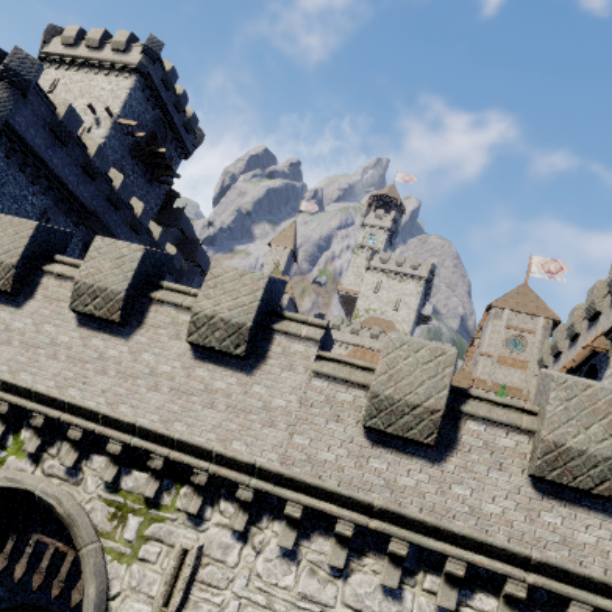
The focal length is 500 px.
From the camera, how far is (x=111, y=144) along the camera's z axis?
40.9m

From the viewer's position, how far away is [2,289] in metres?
11.6

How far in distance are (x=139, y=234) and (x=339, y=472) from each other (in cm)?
3100

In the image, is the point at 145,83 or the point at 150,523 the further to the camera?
the point at 145,83

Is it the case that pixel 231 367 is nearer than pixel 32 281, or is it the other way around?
pixel 231 367

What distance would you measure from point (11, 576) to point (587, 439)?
1363cm

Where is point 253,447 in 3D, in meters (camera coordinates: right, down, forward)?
(-1.03, 2.80, 9.50)

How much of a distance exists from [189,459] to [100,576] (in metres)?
2.83

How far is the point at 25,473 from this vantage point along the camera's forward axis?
1033 centimetres

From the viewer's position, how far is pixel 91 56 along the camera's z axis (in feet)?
143

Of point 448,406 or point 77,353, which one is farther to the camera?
point 77,353

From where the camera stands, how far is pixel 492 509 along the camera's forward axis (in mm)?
8482

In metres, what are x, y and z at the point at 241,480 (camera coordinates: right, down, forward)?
(-1.26, 3.40, 9.32)

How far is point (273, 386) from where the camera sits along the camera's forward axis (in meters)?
9.97

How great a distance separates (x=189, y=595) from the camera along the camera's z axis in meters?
8.95

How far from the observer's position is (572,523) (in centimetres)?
823

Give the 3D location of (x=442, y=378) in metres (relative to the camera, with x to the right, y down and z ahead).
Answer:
(2.47, 1.37, 9.07)

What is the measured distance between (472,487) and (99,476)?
7388mm

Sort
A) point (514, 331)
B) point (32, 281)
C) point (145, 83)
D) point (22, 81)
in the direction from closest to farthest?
point (32, 281)
point (22, 81)
point (145, 83)
point (514, 331)

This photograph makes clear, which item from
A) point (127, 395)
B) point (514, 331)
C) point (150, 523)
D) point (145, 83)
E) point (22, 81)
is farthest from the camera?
point (514, 331)

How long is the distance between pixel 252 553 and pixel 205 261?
4207 centimetres

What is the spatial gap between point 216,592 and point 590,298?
1000 inches

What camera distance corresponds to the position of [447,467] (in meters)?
8.88
